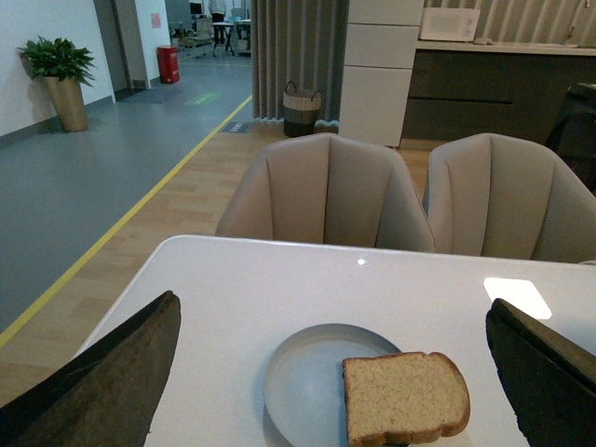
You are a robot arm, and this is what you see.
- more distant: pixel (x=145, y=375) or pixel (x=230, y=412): Pixel (x=230, y=412).
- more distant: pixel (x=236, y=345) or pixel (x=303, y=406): Pixel (x=236, y=345).
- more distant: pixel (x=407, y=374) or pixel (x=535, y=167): Pixel (x=535, y=167).
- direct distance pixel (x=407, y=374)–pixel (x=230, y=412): 219 millimetres.
